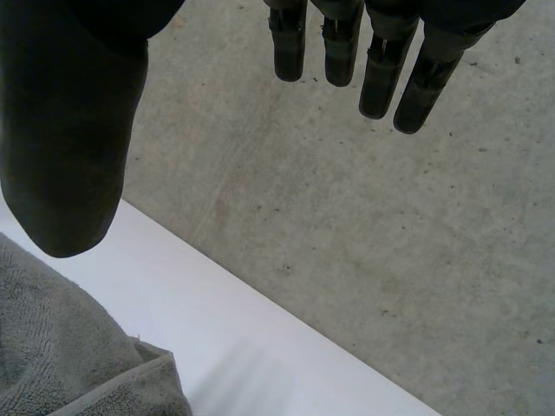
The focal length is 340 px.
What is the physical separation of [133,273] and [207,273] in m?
0.155

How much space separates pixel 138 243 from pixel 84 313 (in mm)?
355

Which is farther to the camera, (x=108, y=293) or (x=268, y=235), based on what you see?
(x=268, y=235)

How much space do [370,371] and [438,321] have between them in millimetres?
156

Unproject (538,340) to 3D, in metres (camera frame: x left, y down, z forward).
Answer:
(-0.446, 0.229, 0.572)

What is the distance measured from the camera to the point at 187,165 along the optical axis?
0.743 meters

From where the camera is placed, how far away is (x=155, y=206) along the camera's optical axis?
0.772 meters

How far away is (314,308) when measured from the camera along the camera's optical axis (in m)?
0.681

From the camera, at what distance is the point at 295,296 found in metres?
0.691

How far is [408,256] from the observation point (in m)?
0.625

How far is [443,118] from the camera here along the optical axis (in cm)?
59.4

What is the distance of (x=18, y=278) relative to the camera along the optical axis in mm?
272

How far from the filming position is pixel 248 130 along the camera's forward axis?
0.699 m

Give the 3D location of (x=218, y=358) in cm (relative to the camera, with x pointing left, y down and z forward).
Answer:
(8.1, 22.0, 48.8)

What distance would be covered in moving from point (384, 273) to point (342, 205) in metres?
0.148

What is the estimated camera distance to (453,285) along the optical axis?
605mm

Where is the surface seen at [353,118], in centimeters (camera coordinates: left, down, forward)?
(-14.7, -16.2, 63.8)

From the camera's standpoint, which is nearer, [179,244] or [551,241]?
[551,241]

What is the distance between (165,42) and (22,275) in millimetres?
624

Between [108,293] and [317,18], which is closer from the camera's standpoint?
[108,293]

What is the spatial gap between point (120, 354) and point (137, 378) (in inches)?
1.43
